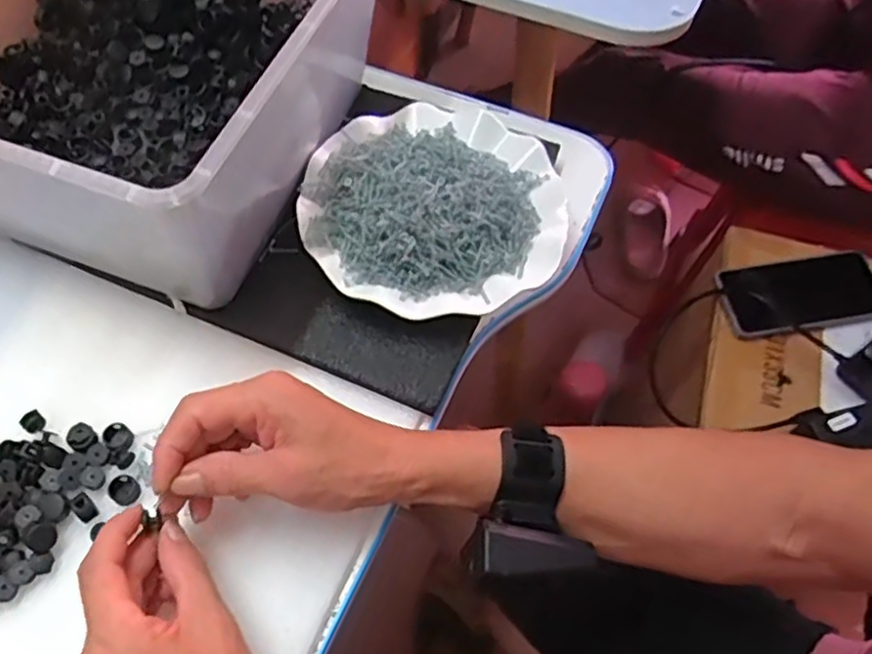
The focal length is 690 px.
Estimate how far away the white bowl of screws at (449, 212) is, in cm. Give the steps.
Opposite edges: (296, 210), (569, 210)
Physical size ≈ 18.9 cm
Size in the image = 569 − 296 = 273 px
Distance from the camera = focal length × physical size / size in the image = 690 × 18.9 / 273 = 47.8 cm
